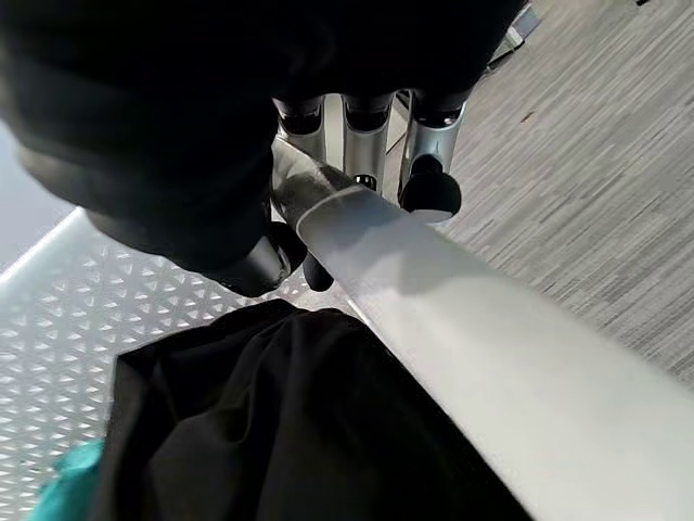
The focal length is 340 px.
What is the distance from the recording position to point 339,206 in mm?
98

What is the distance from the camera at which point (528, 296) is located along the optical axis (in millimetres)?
72

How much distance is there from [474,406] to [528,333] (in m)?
0.017

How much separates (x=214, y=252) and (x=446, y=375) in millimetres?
59

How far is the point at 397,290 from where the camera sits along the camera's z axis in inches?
3.08

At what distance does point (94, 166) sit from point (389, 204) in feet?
0.218

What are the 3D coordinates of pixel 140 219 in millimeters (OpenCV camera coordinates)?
(-37, -11, 67)

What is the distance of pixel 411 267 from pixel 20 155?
7.7 centimetres

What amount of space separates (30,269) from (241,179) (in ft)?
0.517

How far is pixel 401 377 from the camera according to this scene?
3.20 inches

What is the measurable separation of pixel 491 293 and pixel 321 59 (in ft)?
0.189

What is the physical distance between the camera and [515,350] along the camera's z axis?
6.4cm

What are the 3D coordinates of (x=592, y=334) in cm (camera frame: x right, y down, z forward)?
(4.9, 1.1, 6.4)

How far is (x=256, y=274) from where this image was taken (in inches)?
4.13

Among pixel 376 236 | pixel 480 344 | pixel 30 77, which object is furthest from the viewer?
pixel 376 236

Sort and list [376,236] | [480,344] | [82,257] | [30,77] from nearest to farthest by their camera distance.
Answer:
[30,77]
[480,344]
[376,236]
[82,257]

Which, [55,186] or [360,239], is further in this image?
[360,239]

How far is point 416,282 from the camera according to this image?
7.7 centimetres

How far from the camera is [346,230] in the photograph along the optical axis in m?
0.094

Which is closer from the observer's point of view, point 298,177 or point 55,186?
point 55,186

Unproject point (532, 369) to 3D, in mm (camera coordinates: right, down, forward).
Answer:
(36, 17, 62)

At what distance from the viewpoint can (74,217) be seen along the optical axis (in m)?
0.165
